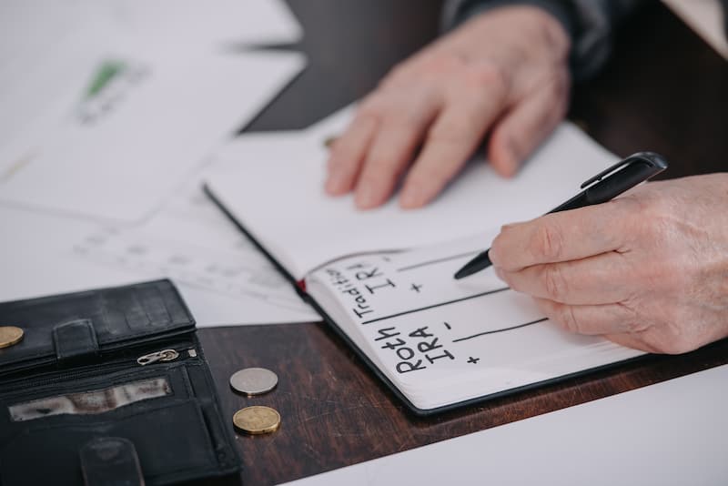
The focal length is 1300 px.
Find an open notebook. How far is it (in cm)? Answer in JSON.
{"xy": [414, 263], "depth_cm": 74.9}
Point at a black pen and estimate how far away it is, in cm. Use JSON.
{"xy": [593, 194], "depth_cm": 66.3}
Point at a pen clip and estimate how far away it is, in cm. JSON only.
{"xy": [607, 172], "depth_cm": 65.5}
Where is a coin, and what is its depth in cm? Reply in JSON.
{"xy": [257, 420], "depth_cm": 65.3}
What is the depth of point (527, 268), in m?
0.69
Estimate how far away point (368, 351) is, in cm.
68.9
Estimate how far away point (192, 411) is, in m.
0.62
